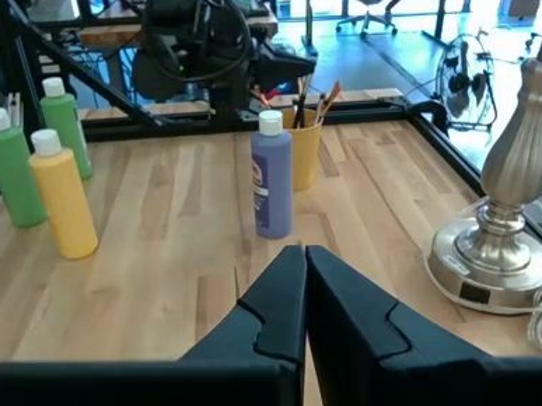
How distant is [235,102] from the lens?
1.810 feet

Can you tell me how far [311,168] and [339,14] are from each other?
164.72 inches

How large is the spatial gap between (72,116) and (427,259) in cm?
54.4

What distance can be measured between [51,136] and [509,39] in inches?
166.77

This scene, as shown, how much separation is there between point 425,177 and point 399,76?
296.6cm

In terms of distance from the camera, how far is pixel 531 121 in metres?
0.41

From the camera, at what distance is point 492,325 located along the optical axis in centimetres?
45.9

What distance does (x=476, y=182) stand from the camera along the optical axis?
0.67 metres

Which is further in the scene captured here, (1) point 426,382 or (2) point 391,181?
(2) point 391,181

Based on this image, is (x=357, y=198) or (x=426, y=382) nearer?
(x=426, y=382)

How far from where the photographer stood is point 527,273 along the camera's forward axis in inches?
18.33

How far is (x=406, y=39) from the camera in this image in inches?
172.66

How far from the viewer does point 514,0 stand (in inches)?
159.21

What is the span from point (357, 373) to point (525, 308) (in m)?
0.46

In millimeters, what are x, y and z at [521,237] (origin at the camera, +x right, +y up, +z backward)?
(270, -37, -490)

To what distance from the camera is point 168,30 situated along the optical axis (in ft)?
1.86

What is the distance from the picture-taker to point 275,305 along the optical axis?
0.07 metres

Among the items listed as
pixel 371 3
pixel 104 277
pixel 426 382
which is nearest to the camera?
pixel 426 382

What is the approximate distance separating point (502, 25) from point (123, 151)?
445.3 cm

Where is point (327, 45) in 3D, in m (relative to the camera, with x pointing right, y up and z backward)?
(0.528, 1.493, -4.284)

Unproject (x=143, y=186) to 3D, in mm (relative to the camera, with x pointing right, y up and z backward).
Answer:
(-201, 26, -719)

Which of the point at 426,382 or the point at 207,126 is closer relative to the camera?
the point at 426,382

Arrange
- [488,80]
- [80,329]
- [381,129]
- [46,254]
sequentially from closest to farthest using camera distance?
1. [80,329]
2. [46,254]
3. [381,129]
4. [488,80]
